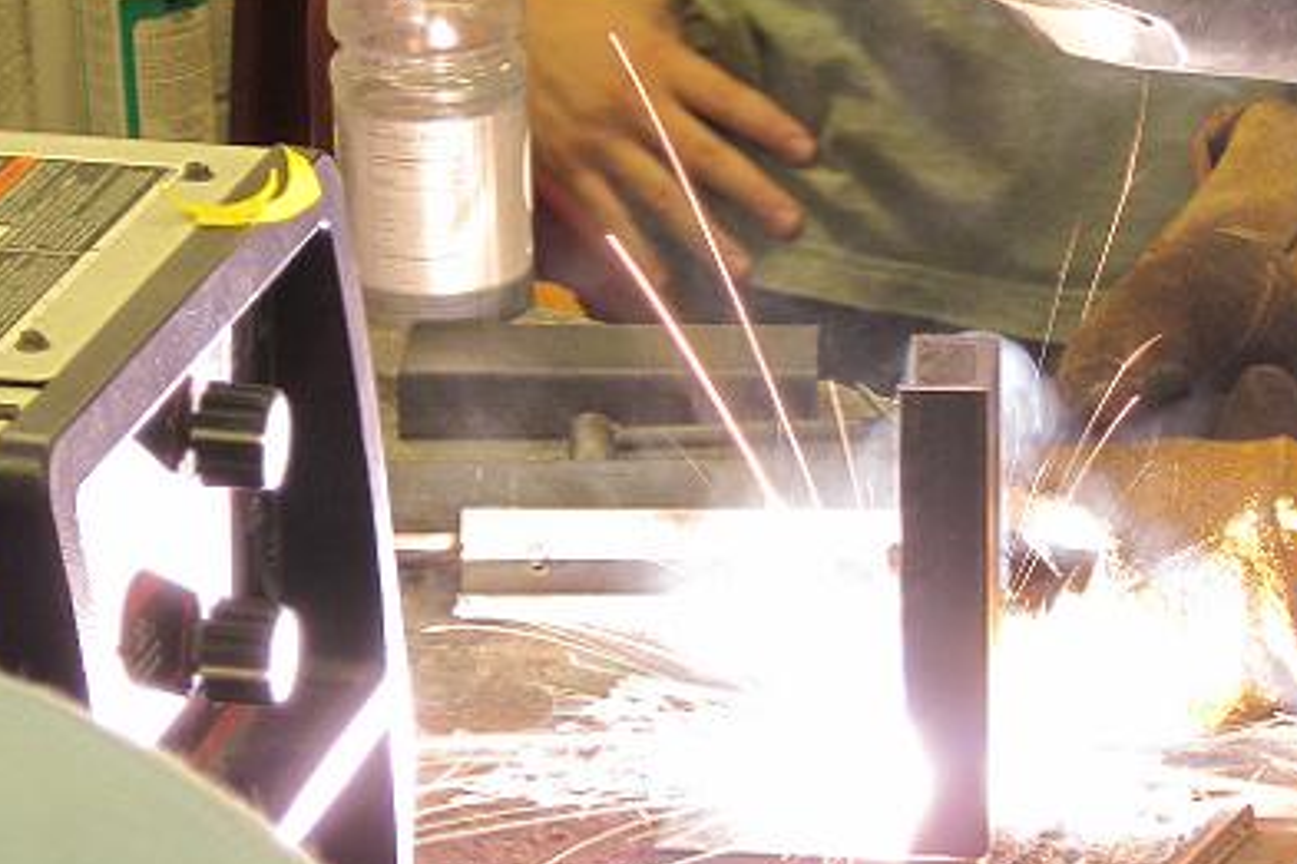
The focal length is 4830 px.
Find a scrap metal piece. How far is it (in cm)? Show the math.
Position in the image: (947, 580)
Opposite edges: (947, 336), (961, 859)
Span in pixels = √((961 − 947)² + (859 − 336)²) = 523 px
True span ≈ 16.5 cm
Depth = focal length × true span / span in pixels = 4830 × 16.5 / 523 = 152.4 cm
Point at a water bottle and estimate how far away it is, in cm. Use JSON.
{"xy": [431, 87], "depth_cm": 197.9}
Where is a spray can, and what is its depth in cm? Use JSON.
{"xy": [143, 31], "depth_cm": 249.8}
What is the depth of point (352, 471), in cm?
149.0
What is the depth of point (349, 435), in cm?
148.6
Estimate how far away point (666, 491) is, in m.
1.707
